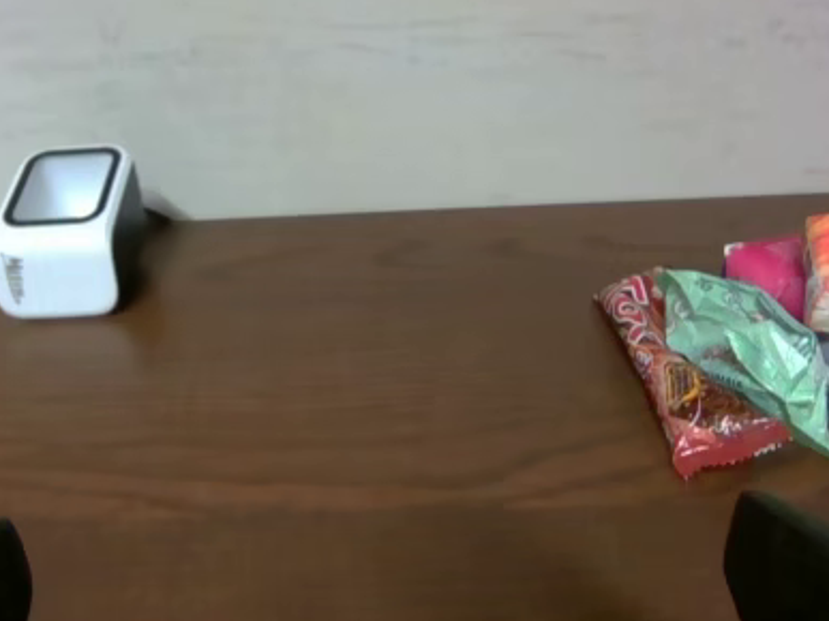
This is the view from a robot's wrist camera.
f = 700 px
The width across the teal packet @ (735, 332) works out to 4.9 cm.
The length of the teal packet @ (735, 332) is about 10.7 cm.
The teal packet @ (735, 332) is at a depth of 34.7 cm.
